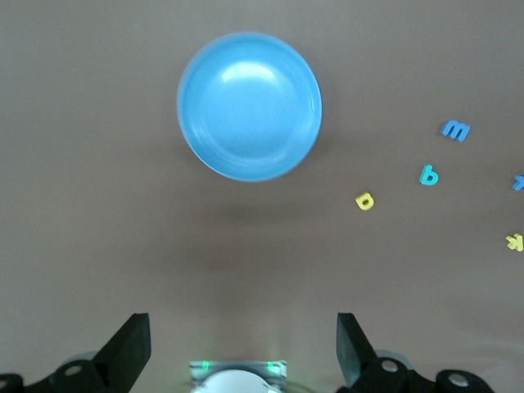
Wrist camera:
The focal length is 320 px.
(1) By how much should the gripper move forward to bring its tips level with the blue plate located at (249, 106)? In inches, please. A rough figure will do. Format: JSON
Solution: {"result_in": 12}
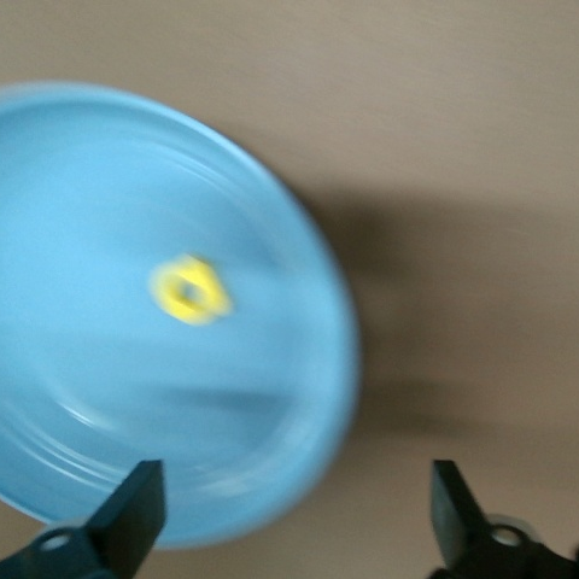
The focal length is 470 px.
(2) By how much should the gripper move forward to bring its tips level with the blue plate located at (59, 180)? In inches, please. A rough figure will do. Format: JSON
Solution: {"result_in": 1}
